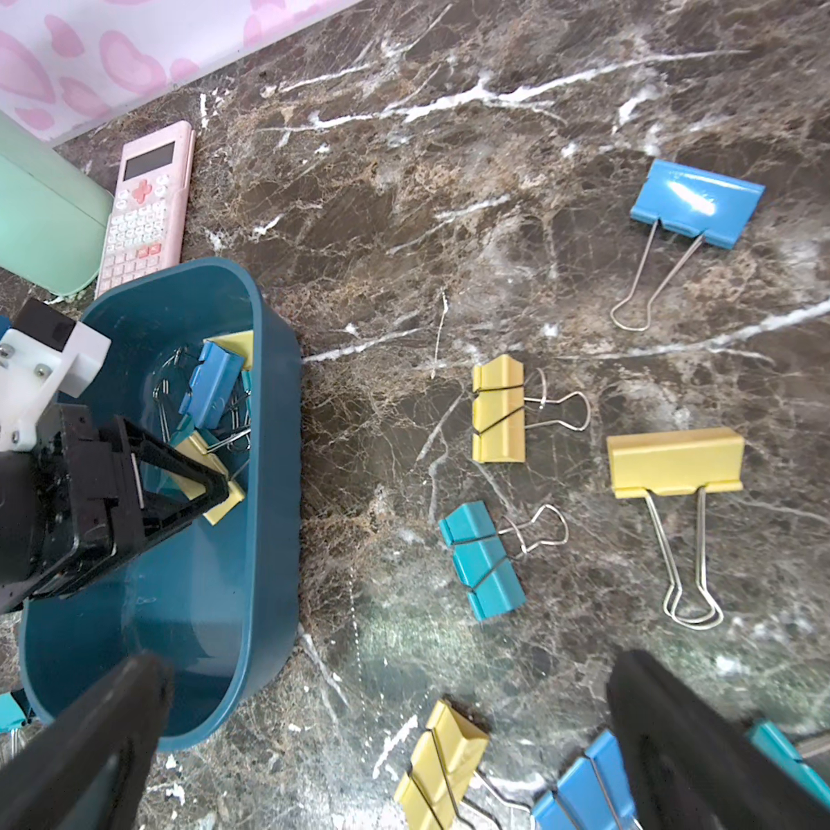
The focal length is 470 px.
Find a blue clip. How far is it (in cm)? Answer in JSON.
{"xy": [216, 373], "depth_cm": 30.9}
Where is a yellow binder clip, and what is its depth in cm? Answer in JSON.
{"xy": [687, 462], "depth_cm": 20.7}
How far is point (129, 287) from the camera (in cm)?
30.2
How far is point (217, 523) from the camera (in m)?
0.312
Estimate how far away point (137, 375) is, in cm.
34.9
